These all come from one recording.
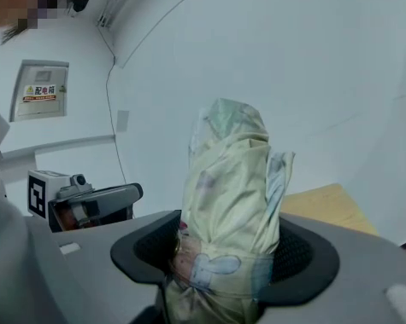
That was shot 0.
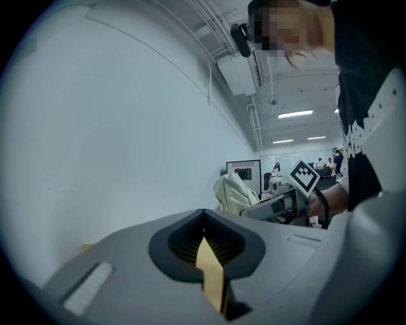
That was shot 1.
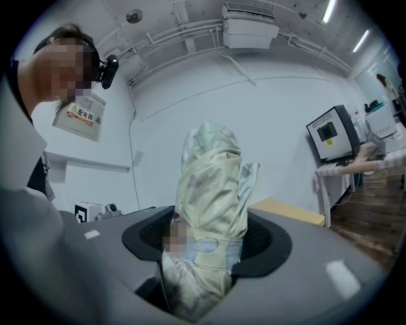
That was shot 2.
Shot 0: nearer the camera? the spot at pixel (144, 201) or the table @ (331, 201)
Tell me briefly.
Looks like the table @ (331, 201).

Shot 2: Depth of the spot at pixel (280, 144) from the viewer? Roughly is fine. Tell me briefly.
Looks like 844 millimetres.

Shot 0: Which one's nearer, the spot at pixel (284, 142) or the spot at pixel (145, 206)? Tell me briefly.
It's the spot at pixel (284, 142).

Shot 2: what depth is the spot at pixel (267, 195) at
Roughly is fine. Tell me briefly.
The spot at pixel (267, 195) sits about 785 millimetres away.

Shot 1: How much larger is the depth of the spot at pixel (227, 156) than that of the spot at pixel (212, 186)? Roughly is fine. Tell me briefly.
497 millimetres farther.

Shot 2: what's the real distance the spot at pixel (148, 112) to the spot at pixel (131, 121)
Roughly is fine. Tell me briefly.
Around 265 millimetres.

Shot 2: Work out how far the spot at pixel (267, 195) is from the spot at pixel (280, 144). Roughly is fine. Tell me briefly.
That's roughly 548 millimetres.

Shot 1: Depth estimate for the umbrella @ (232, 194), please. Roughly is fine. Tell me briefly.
220 millimetres, roughly.

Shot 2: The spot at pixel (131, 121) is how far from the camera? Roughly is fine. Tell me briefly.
The depth is 1099 millimetres.

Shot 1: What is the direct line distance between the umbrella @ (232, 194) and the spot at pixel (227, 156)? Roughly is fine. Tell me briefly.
They're about 1417 millimetres apart.

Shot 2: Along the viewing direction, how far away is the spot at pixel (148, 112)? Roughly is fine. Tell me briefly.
The spot at pixel (148, 112) sits about 1166 millimetres away.

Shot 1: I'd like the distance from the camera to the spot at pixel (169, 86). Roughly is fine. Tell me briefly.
667 millimetres.

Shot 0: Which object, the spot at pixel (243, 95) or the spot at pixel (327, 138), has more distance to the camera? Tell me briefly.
The more distant is the spot at pixel (243, 95).

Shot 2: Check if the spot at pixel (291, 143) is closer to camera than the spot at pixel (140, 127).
Yep

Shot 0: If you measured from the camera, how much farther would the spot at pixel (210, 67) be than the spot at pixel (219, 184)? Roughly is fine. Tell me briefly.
Around 482 millimetres, I think.

